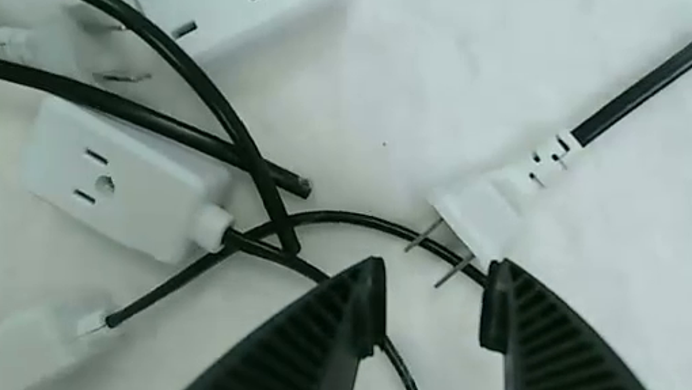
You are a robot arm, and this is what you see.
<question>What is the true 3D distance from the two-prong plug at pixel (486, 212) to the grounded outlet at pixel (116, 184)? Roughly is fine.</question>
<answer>Roughly 10 centimetres</answer>
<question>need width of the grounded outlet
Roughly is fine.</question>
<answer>Roughly 3 centimetres</answer>
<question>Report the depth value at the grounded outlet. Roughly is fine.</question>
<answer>Roughly 17 centimetres</answer>
